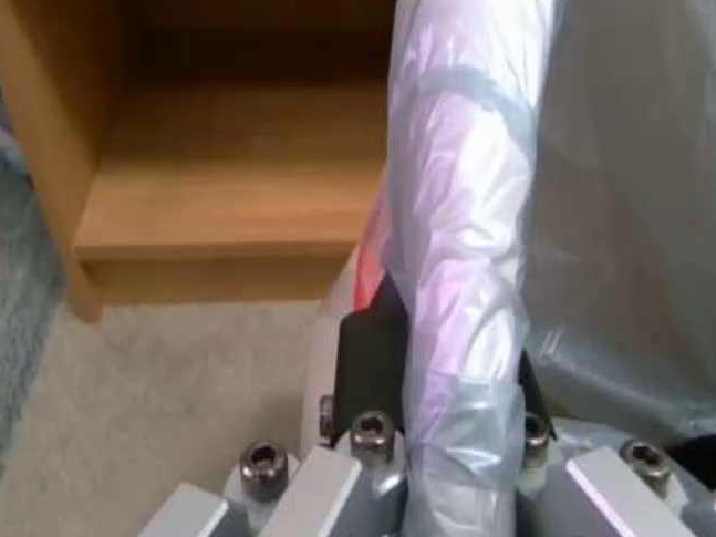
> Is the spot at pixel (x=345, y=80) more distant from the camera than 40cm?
Yes.
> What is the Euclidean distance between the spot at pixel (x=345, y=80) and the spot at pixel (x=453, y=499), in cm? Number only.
54.8
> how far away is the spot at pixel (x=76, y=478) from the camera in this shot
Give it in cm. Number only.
41.3
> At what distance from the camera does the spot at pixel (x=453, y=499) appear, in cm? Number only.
9.1
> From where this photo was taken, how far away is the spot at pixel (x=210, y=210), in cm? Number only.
47.9
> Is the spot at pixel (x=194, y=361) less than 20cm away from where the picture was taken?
No.
